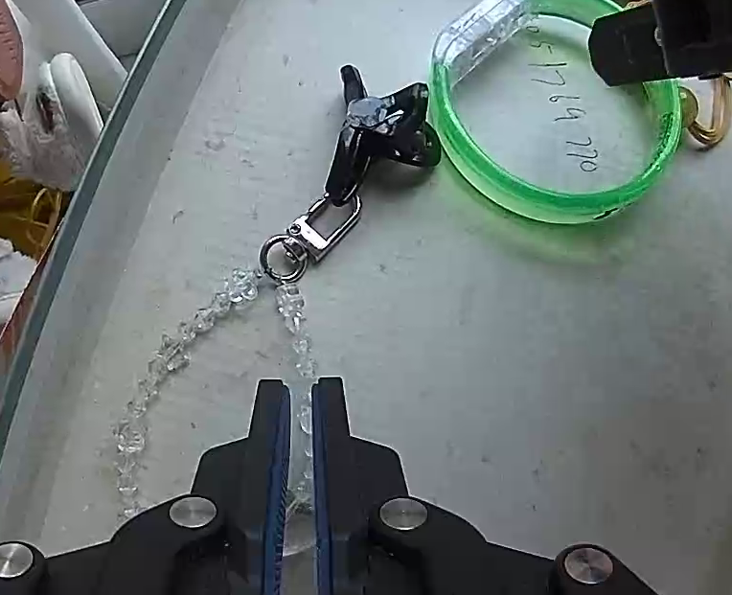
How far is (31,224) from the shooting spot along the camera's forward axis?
23.70 inches

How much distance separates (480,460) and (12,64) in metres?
0.421

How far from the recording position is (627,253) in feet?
0.524

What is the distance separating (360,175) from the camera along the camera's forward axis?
155 mm

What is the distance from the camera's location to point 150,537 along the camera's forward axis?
6.9 centimetres

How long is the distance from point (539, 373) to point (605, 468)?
33 mm

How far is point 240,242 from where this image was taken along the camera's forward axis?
15.9cm

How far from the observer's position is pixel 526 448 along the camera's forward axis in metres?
0.147

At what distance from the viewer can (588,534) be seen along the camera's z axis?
143 mm

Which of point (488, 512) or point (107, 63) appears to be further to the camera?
point (107, 63)

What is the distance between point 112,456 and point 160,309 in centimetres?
4.3

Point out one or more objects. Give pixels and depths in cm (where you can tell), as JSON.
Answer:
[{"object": "grey tray", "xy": [145, 89], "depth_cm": 13.9}, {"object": "silver clasp", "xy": [304, 240], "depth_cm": 15.4}, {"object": "green bangle", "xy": [547, 185]}, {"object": "clear bead chain", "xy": [183, 348]}]

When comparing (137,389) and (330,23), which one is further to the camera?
(330,23)

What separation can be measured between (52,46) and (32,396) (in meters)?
0.584

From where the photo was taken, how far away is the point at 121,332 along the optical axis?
6.02 inches

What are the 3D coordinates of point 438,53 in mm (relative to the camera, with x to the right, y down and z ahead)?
(21, -67, 154)

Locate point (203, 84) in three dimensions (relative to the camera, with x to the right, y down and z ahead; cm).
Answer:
(-5.0, -6.6, 17.0)

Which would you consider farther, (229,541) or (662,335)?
(662,335)
